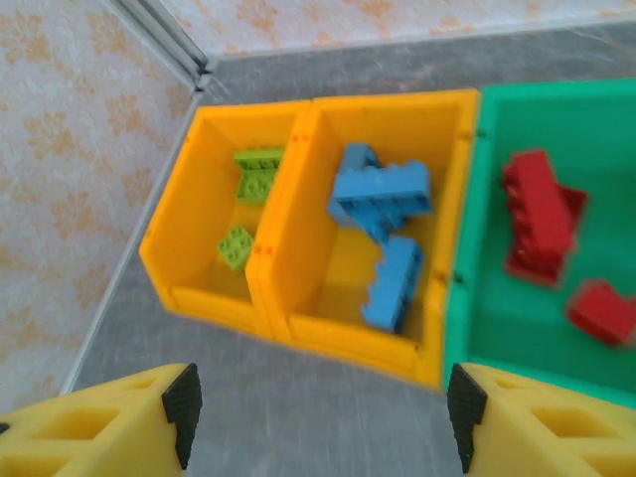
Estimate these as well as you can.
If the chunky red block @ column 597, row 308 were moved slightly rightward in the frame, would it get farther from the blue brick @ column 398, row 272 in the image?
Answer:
Yes
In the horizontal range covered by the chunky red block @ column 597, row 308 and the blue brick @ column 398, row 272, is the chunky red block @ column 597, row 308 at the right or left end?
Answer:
Right
